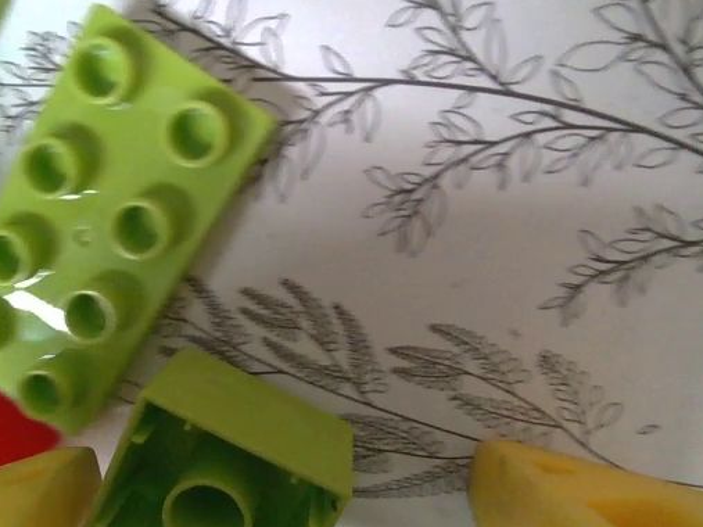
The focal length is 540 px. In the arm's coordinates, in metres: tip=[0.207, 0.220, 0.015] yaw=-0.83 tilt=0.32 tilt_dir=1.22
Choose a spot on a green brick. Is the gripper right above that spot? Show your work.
Green brick: pixel (208, 506)
Going straight down, the gripper lands at: (288, 469)
Error right in the picture ≈ -0.011 m
Error up in the picture ≈ -0.002 m
Picture right, in the arm's axes = (cos(yaw), sin(yaw)) = (cos(-0.83), sin(-0.83)) = (0.675, -0.738)
Picture up, in the arm's axes = (-sin(yaw), cos(yaw)) = (0.738, 0.675)
Move = error right × picture right + error up × picture up = -0.011 × (0.675, -0.738) + (-0.002) × (0.738, 0.675) = (-0.009, 0.007) m
Target = tip + move = (0.207, 0.220) + (-0.009, 0.007) = (0.198, 0.227) m
Distance to move = √((-0.009)² + 0.007²) = 0.011 m
Lined up (within 0.02 m)? 0.011 < 0.02, so yes
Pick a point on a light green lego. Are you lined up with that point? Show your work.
Light green lego: pixel (140, 146)
Going straight down, the gripper lands at: (288, 469)
Error right in the picture ≈ -0.020 m
Error up in the picture ≈ 0.055 m
Picture right, in the arm's axes = (cos(yaw), sin(yaw)) = (cos(-0.83), sin(-0.83)) = (0.675, -0.738)
Picture up, in the arm's axes = (-sin(yaw), cos(yaw)) = (0.738, 0.675)
Move = error right × picture right + error up × picture up = -0.020 × (0.675, -0.738) + 0.055 × (0.738, 0.675) = (0.027, 0.052) m
Target = tip + move = (0.207, 0.220) + (0.027, 0.052) = (0.234, 0.272) m
Distance to move = √(0.027² + 0.052²) = 0.059 m
Lined up (within 0.02 m)? 0.059 ≥ 0.02, so no
